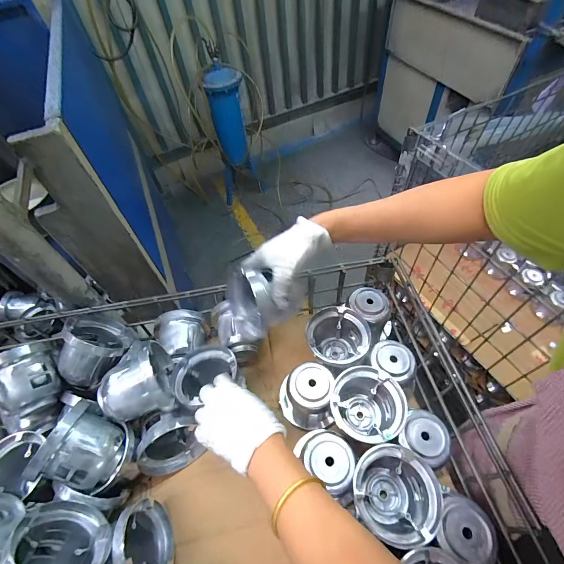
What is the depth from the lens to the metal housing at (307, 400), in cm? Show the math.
Opposite edges: (307, 362), (307, 431)
Real size across the line of sight ~ 9.9 cm
Apparent size = 431 - 362 = 69 px
Focal length ~ 310 px
Depth = focal length * real size / apparent size = 310 * 9.9 / 69 = 44.5 cm
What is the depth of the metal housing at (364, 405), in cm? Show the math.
Opposite edges: (368, 365), (368, 444)
Real size across the line of sight ~ 10.9 cm
Apparent size = 444 - 365 = 79 px
Depth = focal length * real size / apparent size = 310 * 10.9 / 79 = 42.8 cm
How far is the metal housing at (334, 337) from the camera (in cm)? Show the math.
Opposite edges: (305, 337), (371, 337)
Real size across the line of sight ~ 10.4 cm
Apparent size = 371 - 305 = 66 px
Depth = focal length * real size / apparent size = 310 * 10.4 / 66 = 48.8 cm
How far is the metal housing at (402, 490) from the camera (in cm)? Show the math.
Opposite edges: (397, 444), (397, 548)
Real size across the line of sight ~ 12.4 cm
Apparent size = 548 - 444 = 104 px
Depth = focal length * real size / apparent size = 310 * 12.4 / 104 = 37.0 cm
